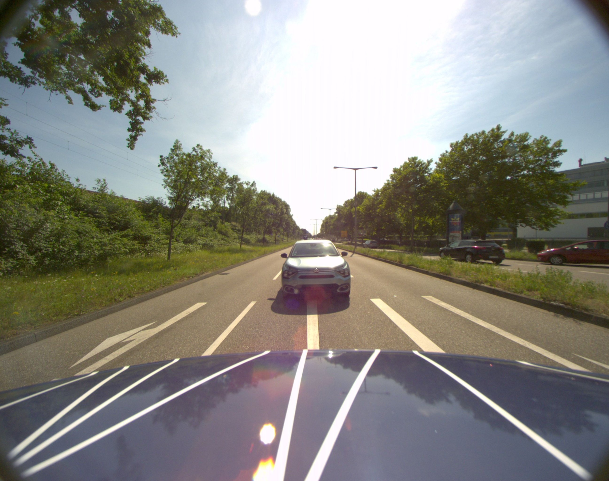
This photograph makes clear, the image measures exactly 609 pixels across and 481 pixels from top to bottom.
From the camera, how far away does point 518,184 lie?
25.7 metres

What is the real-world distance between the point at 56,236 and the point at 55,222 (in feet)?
5.29

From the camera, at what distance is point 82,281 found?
801 cm

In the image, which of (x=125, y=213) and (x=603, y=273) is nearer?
(x=603, y=273)

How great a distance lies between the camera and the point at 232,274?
11.0 meters

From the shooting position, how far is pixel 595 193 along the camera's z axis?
72.2 meters

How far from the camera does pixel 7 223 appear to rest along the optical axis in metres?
8.23

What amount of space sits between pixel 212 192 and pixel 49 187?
26.7 ft

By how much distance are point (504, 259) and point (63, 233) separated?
2212 cm

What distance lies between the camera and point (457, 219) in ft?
69.1

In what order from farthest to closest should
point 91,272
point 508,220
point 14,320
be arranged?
point 508,220 > point 91,272 > point 14,320

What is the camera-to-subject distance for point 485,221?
85.4 ft

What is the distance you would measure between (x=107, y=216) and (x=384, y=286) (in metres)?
18.1

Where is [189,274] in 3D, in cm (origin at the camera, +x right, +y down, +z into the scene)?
(-500, 136, 922)

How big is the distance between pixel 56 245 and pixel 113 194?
912cm

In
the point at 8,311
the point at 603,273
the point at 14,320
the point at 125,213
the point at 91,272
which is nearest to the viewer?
the point at 14,320

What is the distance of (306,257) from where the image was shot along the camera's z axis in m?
7.16

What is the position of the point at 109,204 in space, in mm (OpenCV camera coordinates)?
(-14097, -2785, 15378)

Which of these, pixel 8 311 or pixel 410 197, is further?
pixel 410 197

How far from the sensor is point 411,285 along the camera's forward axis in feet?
23.6

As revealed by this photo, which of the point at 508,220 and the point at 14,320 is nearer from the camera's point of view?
the point at 14,320

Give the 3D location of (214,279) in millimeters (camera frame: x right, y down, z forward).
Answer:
(-4073, 1655, 9565)

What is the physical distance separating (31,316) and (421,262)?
12.8m
